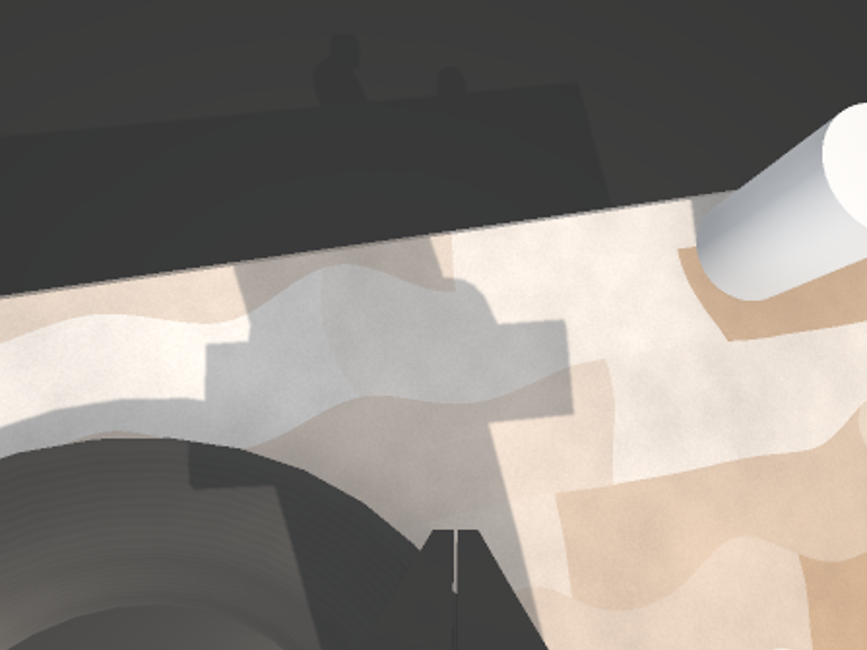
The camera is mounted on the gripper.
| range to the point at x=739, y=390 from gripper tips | 0.117m. |
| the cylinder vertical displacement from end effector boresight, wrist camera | Up by 0.085m. |
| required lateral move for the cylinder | Right. |
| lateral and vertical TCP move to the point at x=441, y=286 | Left by 0.005m / up by 0.063m. |
